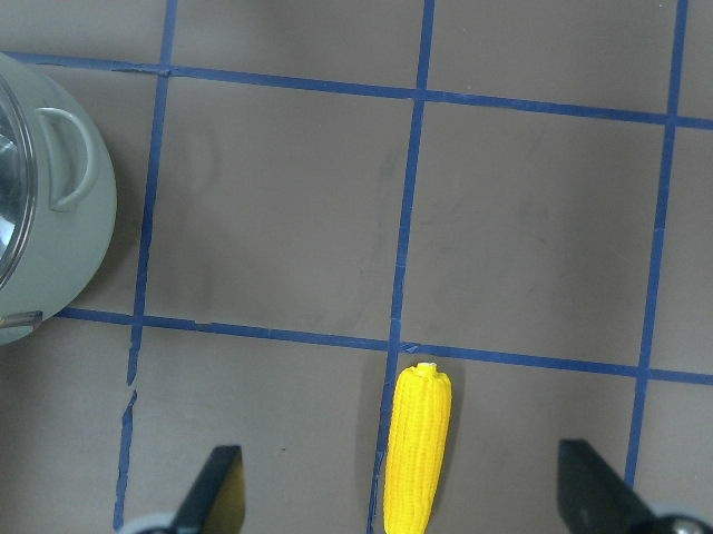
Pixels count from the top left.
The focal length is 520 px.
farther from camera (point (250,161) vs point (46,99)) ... Point (250,161)
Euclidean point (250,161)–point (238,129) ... 3.2 cm
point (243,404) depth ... 49.0 cm
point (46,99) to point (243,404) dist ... 30.2 cm
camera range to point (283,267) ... 48.6 cm
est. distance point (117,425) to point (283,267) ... 22.0 cm
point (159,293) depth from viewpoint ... 48.8 cm
